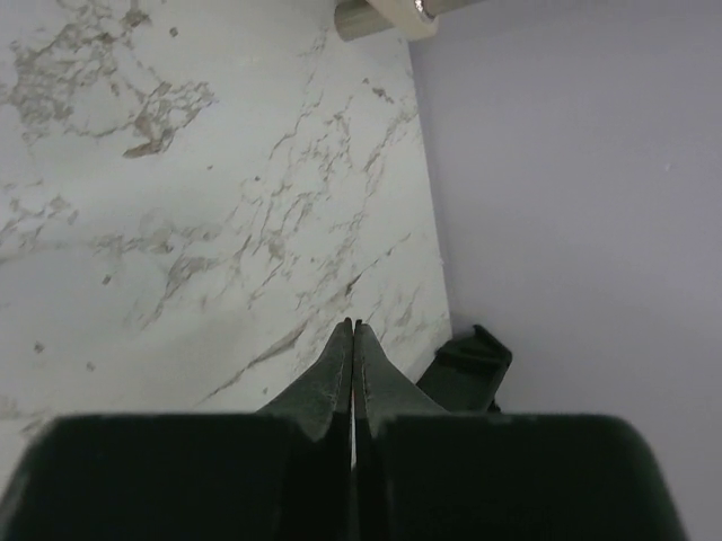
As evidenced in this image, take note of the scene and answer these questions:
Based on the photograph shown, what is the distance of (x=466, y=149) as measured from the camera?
408 mm

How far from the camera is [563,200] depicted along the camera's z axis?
0.38 meters

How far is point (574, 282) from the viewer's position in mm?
408

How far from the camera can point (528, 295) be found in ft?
1.45

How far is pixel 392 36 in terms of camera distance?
1.194 ft

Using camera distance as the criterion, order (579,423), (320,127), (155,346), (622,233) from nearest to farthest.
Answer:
(579,423) → (155,346) → (320,127) → (622,233)

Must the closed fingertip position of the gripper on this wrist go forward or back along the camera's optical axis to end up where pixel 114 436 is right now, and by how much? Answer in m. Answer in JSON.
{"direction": "back", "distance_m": 0.116}

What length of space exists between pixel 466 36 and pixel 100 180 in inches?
12.13

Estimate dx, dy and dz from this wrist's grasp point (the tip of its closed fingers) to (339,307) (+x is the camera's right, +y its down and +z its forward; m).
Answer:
(-0.013, 0.006, 0.186)

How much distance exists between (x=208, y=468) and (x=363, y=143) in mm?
333

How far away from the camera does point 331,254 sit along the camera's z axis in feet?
1.06

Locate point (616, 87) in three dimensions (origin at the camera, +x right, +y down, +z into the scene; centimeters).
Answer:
(19.1, -13.7, 32.3)

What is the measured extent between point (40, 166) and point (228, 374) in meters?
0.14

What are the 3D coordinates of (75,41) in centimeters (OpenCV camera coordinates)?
(-11.8, -9.6, 18.1)

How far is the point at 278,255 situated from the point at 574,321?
0.30m

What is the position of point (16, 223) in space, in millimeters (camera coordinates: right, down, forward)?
(-134, -19, 170)

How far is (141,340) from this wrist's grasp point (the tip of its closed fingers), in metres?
0.12

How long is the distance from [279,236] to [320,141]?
75 millimetres

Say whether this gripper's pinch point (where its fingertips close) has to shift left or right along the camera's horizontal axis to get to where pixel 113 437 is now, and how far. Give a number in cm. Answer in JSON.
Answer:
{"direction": "left", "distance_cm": 1.6}

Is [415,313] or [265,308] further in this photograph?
[415,313]

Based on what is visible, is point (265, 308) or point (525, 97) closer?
point (265, 308)

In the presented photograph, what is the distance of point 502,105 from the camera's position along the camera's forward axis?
37.4cm

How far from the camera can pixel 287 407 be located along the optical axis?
0.08 metres

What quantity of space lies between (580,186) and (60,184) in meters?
0.36

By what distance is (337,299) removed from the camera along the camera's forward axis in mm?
333

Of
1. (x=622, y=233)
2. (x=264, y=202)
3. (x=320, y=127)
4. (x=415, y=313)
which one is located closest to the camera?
(x=264, y=202)

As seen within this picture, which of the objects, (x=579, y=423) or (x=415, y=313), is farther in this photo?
(x=415, y=313)
